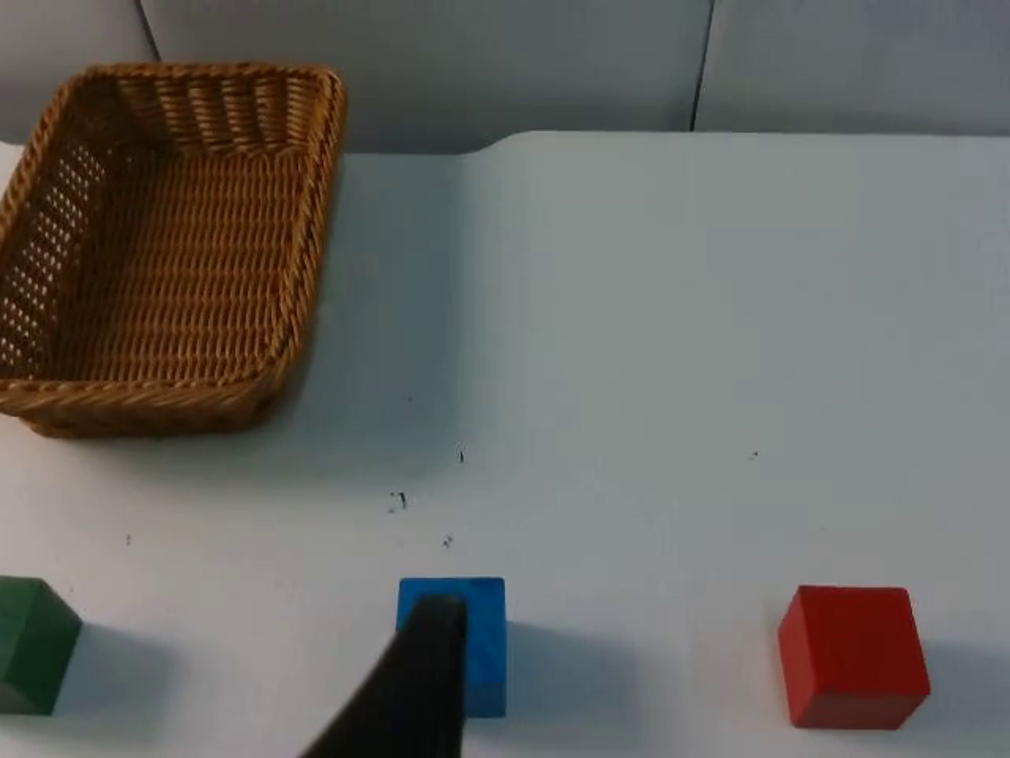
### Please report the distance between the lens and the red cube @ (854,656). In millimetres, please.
approx. 416 mm

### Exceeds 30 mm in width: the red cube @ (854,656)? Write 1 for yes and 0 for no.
1

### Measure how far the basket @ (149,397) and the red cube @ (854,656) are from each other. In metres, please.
approx. 0.357 m

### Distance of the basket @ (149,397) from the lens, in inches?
approx. 19.3 in

